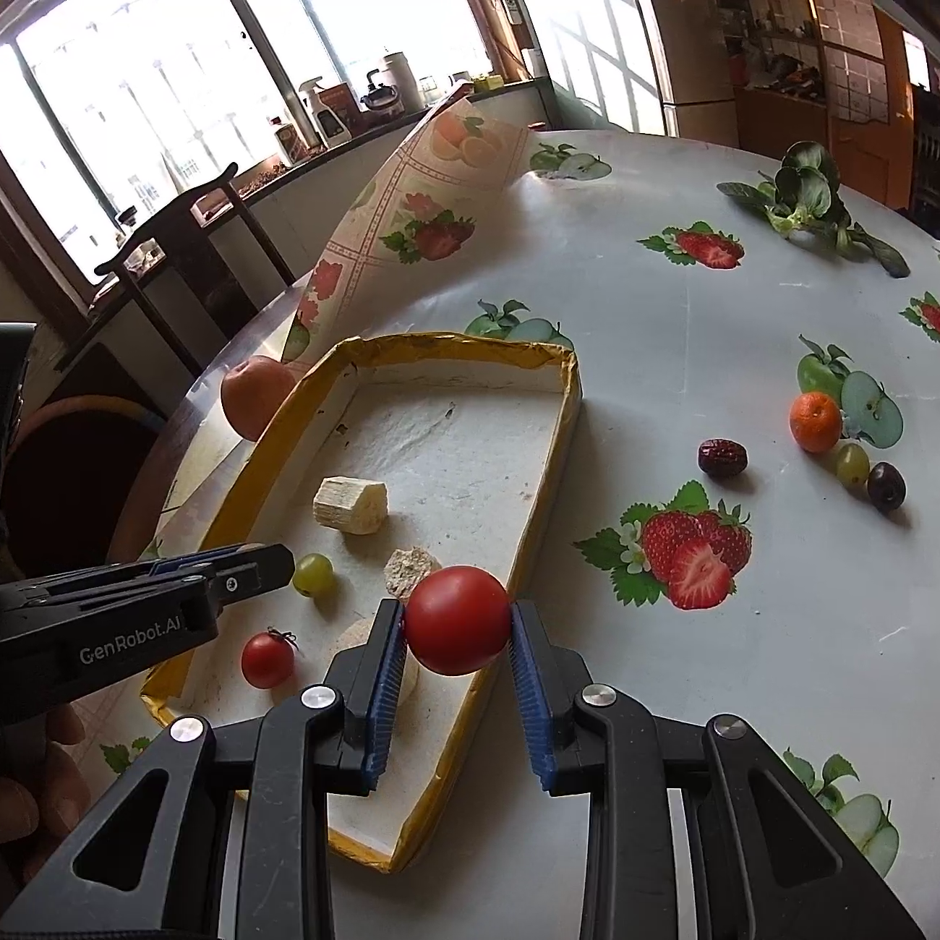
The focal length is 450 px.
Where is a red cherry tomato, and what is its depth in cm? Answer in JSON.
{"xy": [456, 621], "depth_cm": 10.8}
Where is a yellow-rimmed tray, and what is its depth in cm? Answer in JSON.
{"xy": [464, 426], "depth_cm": 29.2}
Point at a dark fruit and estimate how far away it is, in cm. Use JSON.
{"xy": [721, 458], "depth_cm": 20.8}
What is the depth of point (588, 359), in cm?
28.6
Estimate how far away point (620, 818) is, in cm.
4.8
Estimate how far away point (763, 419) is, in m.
0.224
